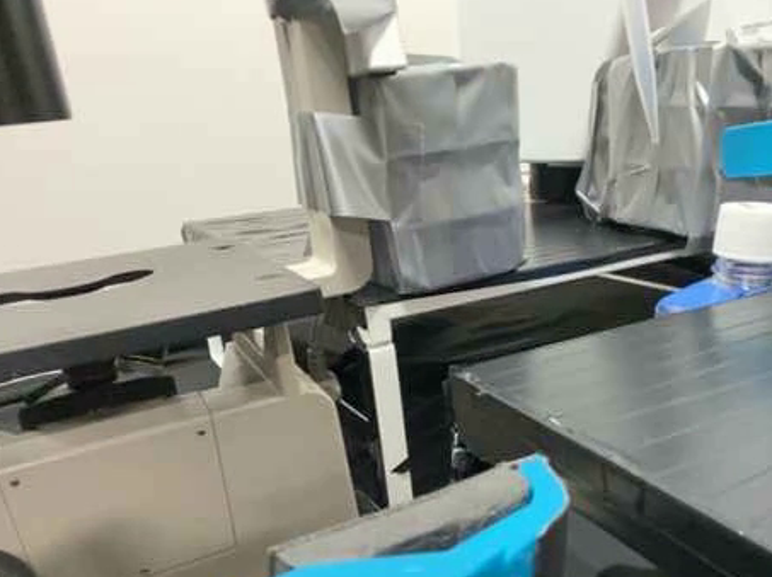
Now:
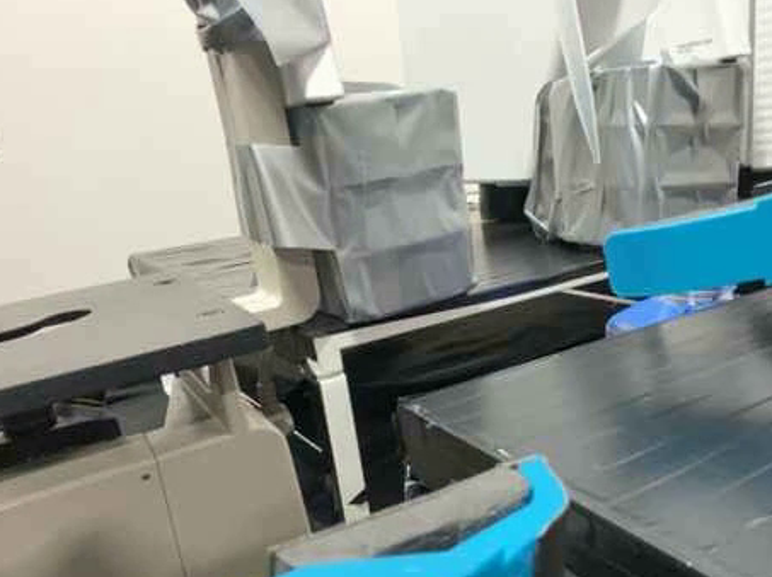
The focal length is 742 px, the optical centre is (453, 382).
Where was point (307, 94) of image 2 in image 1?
[371, 64]
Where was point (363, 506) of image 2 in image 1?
[405, 475]
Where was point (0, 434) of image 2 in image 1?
[65, 386]
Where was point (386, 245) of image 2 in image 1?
[440, 218]
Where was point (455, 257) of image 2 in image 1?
[508, 233]
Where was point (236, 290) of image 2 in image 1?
[289, 258]
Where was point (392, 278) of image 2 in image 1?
[445, 251]
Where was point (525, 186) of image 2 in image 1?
[578, 166]
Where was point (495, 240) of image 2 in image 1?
[544, 221]
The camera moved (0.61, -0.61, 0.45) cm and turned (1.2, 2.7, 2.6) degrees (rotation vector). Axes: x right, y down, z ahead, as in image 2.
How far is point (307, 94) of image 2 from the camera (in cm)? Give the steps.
Same point in image 1: (371, 64)
Lens distortion: small
With the camera's turn undone = (371, 64) rotated by (-1.2, -2.7, -2.6) degrees = (322, 85)
Shift in x = 322 − 307 = 15 px
Pixels from centre = 322 − 453 = -131 px
Depth = (focal length × move right − pixels from centre × move ahead) / shift = (742 × 0.61 − (-131) × 0.45) / 15 = (452.62 − (-58.95)) / 15 = 511.57 / 15 = 34.1 cm
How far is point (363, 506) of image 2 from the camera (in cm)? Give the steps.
Same point in image 1: (405, 475)
Lens distortion: small
With the camera's turn undone = (405, 475) rotated by (-1.2, -2.7, -2.6) degrees = (374, 494)
Shift in y = 494 − 506 = -12 px
Pixels from centre = 494 − 382 = 112 px
Depth = (focal length × move down − pixels from centre × move ahead) / shift = (742 × (-0.61) − 112 × 0.45) / (-12) = (-452.62 − 50.4) / (-12) = -503.02 / (-12) = 41.9 cm
